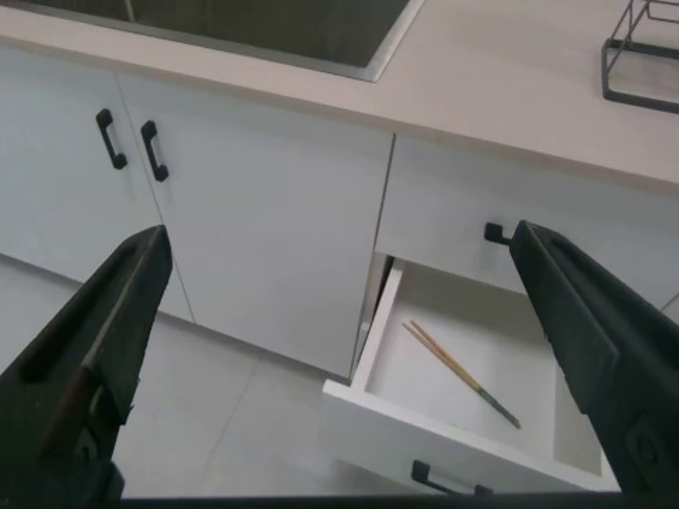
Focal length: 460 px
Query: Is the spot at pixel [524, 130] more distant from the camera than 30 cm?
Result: yes
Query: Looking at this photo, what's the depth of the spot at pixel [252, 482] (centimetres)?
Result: approx. 99.3 cm
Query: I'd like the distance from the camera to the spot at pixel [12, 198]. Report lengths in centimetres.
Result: approx. 95.1 cm
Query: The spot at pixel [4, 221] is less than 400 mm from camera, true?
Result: no
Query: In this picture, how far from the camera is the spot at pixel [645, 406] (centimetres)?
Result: approx. 8.2 cm
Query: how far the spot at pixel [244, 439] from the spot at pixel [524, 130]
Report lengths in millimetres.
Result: approx. 872 mm
